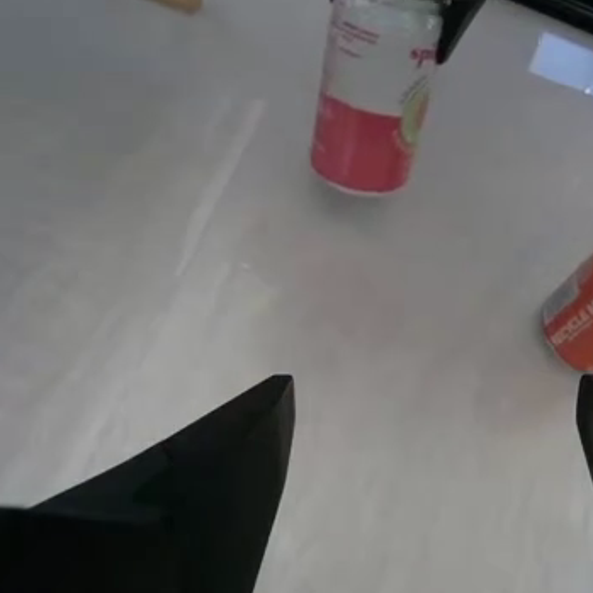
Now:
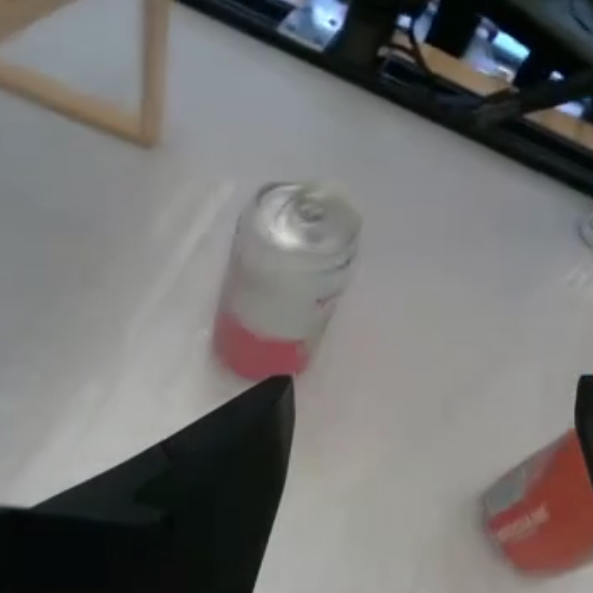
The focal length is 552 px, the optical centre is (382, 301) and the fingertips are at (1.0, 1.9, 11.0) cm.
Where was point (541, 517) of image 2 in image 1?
out of view
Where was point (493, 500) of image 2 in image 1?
[550, 308]
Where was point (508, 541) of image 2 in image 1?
[563, 342]
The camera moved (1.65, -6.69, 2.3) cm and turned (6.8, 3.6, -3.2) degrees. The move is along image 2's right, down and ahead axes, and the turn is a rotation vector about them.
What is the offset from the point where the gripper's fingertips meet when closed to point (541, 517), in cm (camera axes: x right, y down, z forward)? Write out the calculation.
Same point in image 1: out of view, so can't triangulate
Estimated depth ≈ 29.2 cm
Right of the camera = (x − centre x) × depth ÷ focal length = (541 − 382) × 29.2 ÷ 552 = 8.4 cm
Down from the camera = (y − centre y) × depth ÷ focal length = (517 − 301) × 29.2 ÷ 552 = 11.4 cm
From the fingertips = (right, down, depth) − fingertips = (8.4, 11.4, 29.2) − (1.0, 1.9, 11.0) = (7.4, 9.5, 18.2) cm
Between the fingers? no
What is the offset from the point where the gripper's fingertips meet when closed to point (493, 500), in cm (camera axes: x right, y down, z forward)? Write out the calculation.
Same point in image 1: (550, 308)
Lens distortion: small
Without the rotation = (550, 308) rotated by (-6.8, -3.6, 3.2) degrees = (512, 382)
Disparity in y = 382 − 500 = -118 px
Pixels from centre = 382 − 301 = 81 px
Depth = (focal length × move down − pixels from centre × move ahead) ÷ disparity = (552 × (-6.69) − 81 × 2.3) ÷ (-118) = (-3692.88 − 186.3) ÷ (-118) = -3879.18 ÷ (-118) = 32.9 cm
Right of the camera = (x − centre x) × depth ÷ focal length = (493 − 382) × 32.9 ÷ 552 = 6.6 cm
Down from the camera = (y − centre y) × depth ÷ focal length = (500 − 301) × 32.9 ÷ 552 = 11.9 cm
From the fingertips = (right, down, depth) − fingertips = (6.6, 11.9, 32.9) − (1.0, 1.9, 11.0) = (5.6, 10.0, 21.9) cm
Between the fingers? no
